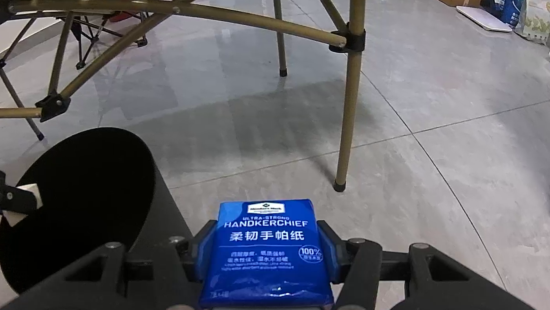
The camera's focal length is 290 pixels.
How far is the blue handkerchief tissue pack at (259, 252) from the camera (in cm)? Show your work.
Real size ≈ 4.9 cm
Edge pixels: (197, 252), (335, 252)
Size in the image = 335 - 197 = 138 px
Distance = focal length * real size / size in the image = 290 * 4.9 / 138 = 10.3 cm
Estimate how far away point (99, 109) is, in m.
0.80
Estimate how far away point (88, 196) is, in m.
0.35
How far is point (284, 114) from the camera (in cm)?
70.6
